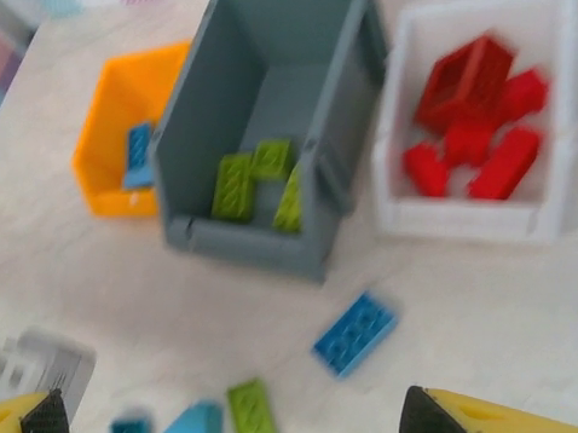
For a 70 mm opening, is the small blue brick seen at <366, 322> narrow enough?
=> Yes.
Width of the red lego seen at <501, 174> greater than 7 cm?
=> No.
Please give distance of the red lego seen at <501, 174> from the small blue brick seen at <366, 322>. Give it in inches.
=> 5.8 in
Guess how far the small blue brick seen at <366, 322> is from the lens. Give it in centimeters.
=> Looks like 36.3 cm.
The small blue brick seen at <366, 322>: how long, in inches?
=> Around 2.5 in, longest side.
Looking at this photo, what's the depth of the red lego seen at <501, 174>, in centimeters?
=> Looks like 34.7 cm.
